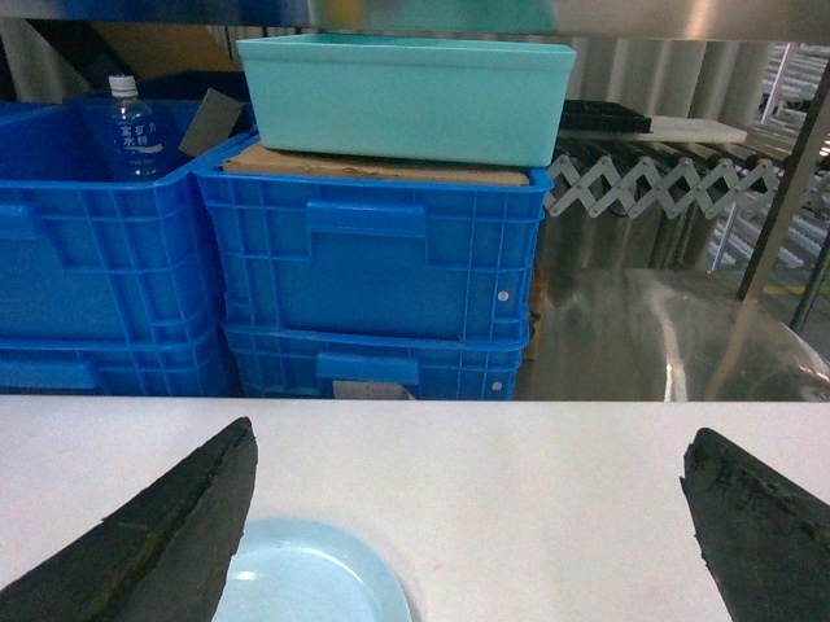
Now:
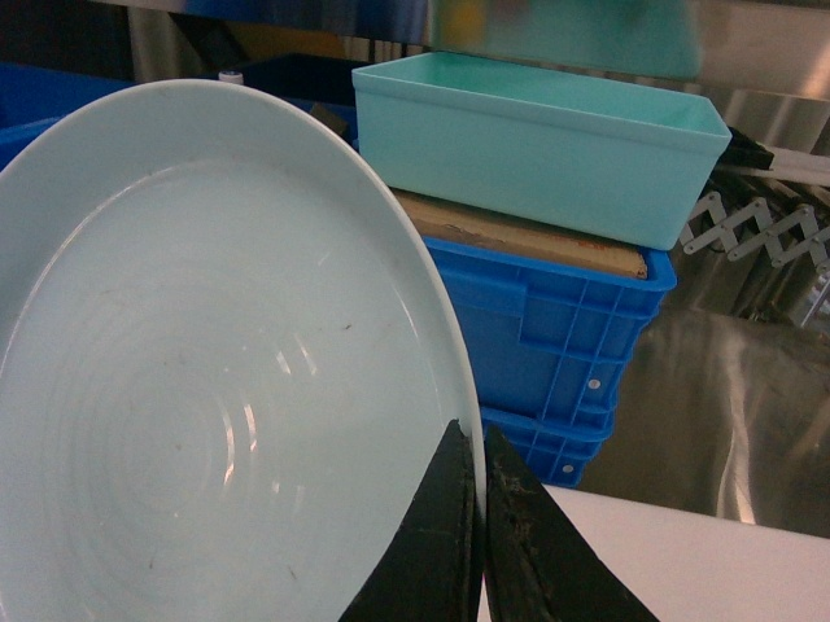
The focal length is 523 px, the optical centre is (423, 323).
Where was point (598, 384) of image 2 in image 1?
[507, 295]
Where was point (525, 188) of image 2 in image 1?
[413, 129]
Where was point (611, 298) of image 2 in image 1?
[500, 207]
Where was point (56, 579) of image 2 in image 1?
out of view
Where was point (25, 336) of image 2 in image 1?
out of view
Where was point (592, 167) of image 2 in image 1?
[467, 99]
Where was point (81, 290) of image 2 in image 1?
out of view
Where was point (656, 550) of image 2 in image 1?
[581, 434]
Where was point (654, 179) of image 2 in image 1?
[522, 102]
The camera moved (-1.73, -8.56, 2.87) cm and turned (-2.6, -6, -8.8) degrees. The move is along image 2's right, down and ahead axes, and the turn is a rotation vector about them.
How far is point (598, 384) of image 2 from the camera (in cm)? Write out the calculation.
Same point in image 1: (507, 295)
Lens distortion: small
With the camera's turn undone = (507, 295) rotated by (2.6, 6, 8.8) degrees = (570, 288)
Disparity in y = 288 - 384 = -96 px
Pixels from centre = 288 - 323 = -35 px
Depth = (focal length * move down - pixels from centre * move ahead) / disparity = (523 * (-8.56) - (-35) * 2.87) / (-96) = (-4476.88 - (-100.45)) / (-96) = -4376.43 / (-96) = 45.6 cm
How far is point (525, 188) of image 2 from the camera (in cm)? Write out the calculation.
Same point in image 1: (413, 129)
Lens distortion: small
With the camera's turn undone = (413, 129) rotated by (2.6, 6, 8.8) degrees = (500, 105)
Disparity in y = 105 - 188 = -83 px
Pixels from centre = 105 - 323 = -218 px
Depth = (focal length * move down - pixels from centre * move ahead) / disparity = (523 * (-8.56) - (-218) * 2.87) / (-83) = (-4476.88 - (-625.66)) / (-83) = -3851.22 / (-83) = 46.4 cm
